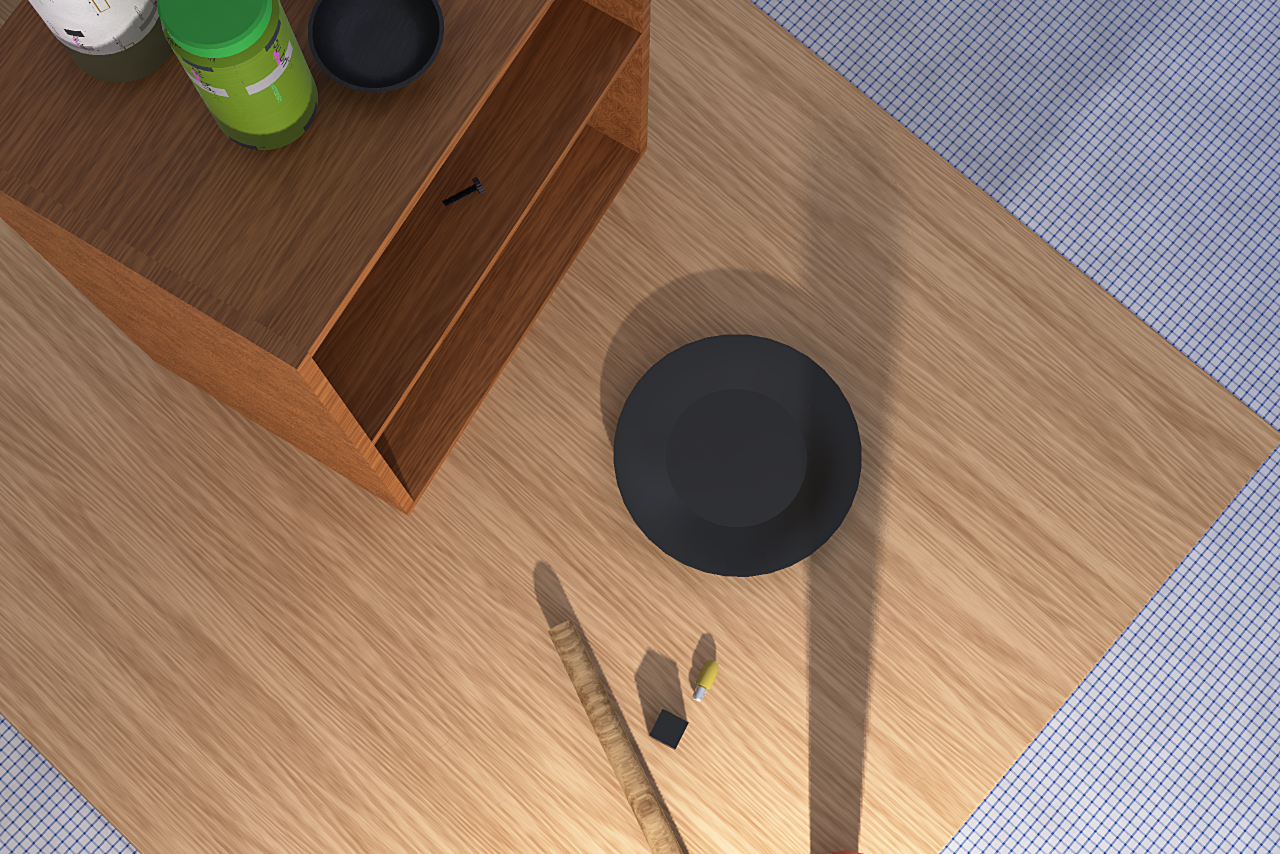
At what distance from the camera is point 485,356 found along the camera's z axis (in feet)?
5.115

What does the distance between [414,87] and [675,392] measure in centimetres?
55.8

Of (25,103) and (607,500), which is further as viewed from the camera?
(607,500)

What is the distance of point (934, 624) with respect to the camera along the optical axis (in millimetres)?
1515

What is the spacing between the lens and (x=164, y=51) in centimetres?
105.9

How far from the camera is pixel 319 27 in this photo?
41.49 inches

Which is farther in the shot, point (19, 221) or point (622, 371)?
point (622, 371)

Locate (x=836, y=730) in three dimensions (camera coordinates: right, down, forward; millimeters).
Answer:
(183, 282, 1492)

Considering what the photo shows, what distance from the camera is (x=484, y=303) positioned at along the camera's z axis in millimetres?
1571

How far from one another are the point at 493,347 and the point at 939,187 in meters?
0.476

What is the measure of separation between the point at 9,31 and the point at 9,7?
0.649 metres

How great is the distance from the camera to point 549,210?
1.594 metres

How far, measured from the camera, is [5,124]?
1.056 meters

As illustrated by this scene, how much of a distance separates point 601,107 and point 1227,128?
1.178m

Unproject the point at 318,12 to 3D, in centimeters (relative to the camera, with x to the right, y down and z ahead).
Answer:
(-21.1, -27.1, 105.2)

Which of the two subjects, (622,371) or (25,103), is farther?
(622,371)

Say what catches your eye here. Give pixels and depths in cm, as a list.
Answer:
- bowl (375, 41): 106.7 cm
- cube (668, 729): 146.4 cm

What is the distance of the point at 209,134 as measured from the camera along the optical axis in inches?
41.55
